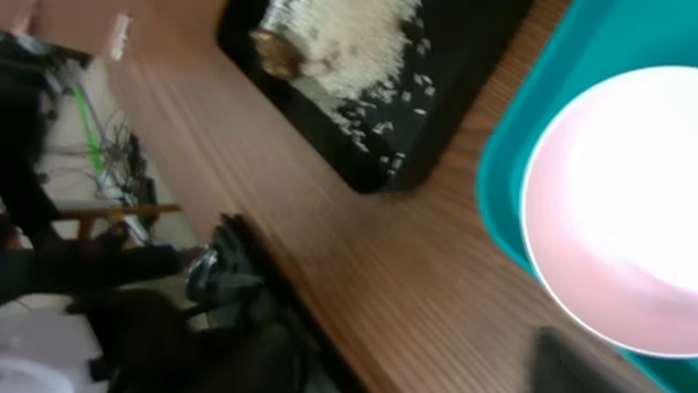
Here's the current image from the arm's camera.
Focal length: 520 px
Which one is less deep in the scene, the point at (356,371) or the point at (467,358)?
the point at (467,358)
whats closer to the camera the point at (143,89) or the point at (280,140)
the point at (280,140)
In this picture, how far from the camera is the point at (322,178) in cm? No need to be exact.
42 centimetres
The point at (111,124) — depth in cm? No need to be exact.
238 centimetres
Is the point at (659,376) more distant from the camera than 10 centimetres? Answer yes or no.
yes
